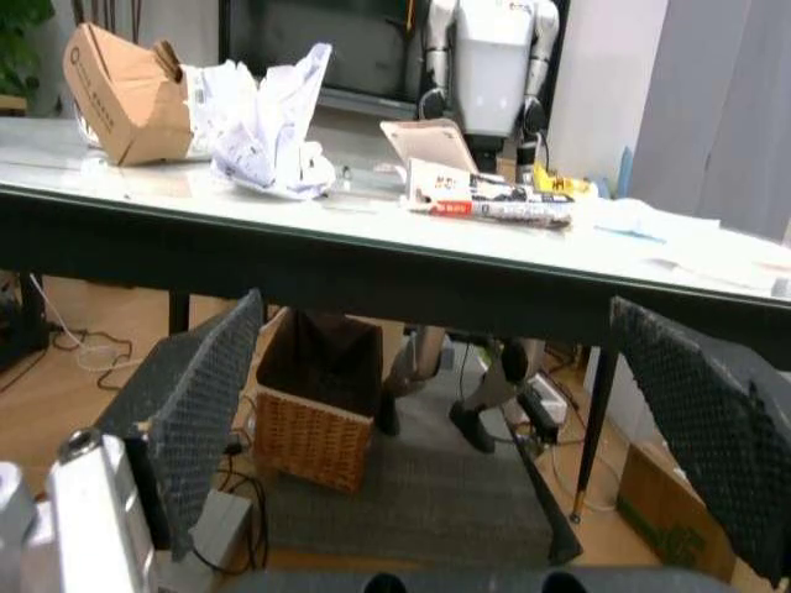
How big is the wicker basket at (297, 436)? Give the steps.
Physical span ≈ 28.8 cm
Edge pixels: (256, 424), (364, 456)
Span in the image = sqrt((364 - 256)^2 + (456 - 424)^2) = 113 px
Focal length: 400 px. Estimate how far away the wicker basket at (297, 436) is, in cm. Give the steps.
Depth = focal length * physical span / span in the image = 400 * 28.8 / 113 = 101.9 cm
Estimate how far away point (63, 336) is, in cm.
176.3
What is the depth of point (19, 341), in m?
1.542
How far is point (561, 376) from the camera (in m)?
2.150
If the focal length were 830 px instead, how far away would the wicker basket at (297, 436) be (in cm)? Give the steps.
Depth = focal length * physical span / span in the image = 830 * 28.8 / 113 = 211.5 cm
